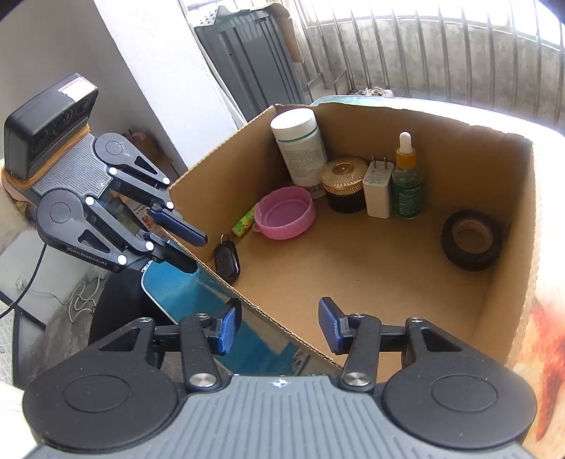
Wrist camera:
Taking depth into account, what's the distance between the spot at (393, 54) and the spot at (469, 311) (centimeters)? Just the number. 173.4
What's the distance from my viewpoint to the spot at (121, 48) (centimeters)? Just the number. 58.0
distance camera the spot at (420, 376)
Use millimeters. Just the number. 52
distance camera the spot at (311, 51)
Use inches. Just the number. 64.5
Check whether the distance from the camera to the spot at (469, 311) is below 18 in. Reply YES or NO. YES
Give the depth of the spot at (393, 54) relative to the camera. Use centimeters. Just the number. 125.5
